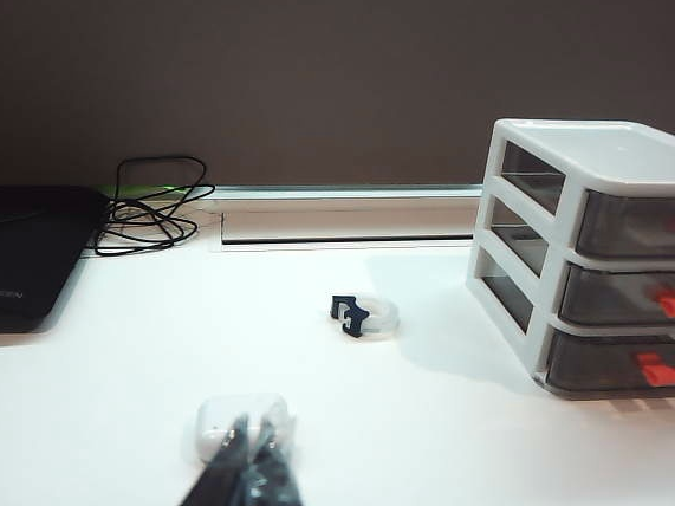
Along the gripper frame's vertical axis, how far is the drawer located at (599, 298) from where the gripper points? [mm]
The gripper should go 137 mm down.
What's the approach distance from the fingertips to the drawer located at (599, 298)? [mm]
Estimated 225 mm.
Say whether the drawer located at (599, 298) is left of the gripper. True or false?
false
